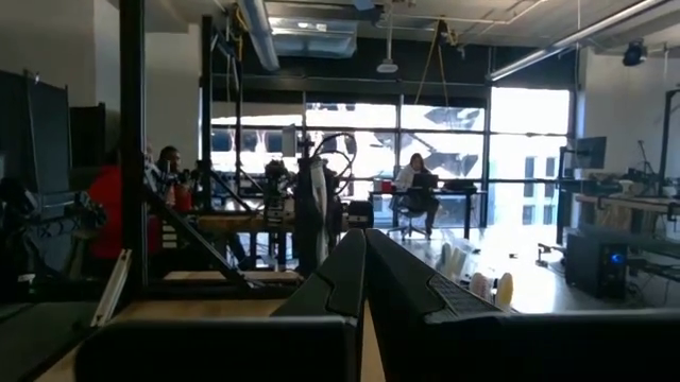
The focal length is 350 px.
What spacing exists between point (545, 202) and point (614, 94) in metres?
1.44

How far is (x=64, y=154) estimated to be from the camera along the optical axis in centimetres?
307.6

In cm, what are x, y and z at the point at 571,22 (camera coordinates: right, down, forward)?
(260.8, -184.0, 383.0)

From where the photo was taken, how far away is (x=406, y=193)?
4.20m

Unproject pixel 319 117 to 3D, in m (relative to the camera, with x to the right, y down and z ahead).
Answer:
(-0.241, -0.897, 4.445)

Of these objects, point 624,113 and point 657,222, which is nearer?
point 657,222

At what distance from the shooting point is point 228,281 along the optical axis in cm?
74.4

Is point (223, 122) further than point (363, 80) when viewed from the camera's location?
No

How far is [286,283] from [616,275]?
10.579 feet

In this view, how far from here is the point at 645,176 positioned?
3.17 meters

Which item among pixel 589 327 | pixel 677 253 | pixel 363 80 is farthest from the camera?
pixel 363 80

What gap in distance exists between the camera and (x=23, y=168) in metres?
2.66

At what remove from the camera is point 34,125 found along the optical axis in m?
2.77

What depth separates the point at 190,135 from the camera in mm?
3583

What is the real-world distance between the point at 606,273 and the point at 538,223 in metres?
1.75

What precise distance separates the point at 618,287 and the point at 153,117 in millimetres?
4568

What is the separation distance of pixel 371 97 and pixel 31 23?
352.2 cm

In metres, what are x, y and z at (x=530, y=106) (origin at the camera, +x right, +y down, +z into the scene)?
(2.475, -1.035, 4.417)

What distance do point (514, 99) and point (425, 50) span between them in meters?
1.31

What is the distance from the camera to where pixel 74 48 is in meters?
3.28

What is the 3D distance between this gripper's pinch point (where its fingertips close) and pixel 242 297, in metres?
0.67

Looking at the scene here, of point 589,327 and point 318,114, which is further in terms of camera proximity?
point 318,114

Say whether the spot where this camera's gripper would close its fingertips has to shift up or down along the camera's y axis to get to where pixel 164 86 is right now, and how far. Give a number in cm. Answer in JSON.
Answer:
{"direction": "up", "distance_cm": 106.4}

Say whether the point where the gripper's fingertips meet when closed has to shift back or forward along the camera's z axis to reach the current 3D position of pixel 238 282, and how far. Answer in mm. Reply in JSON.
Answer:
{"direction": "forward", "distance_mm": 600}

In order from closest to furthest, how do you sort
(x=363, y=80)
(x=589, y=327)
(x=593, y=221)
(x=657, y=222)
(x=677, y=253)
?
(x=589, y=327), (x=677, y=253), (x=657, y=222), (x=593, y=221), (x=363, y=80)

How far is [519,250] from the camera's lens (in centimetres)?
393.8

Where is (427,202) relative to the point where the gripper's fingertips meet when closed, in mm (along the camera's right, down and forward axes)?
(1080, 164, 4111)
